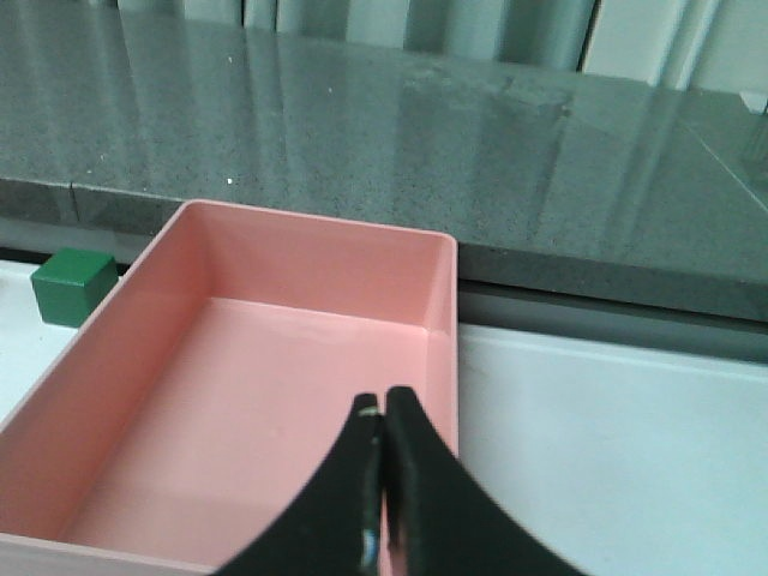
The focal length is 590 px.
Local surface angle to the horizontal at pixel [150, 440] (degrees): 1°
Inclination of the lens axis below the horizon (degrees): 35°
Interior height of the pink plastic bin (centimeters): 9cm
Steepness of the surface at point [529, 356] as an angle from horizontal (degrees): 0°
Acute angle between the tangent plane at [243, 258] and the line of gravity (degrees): 1°
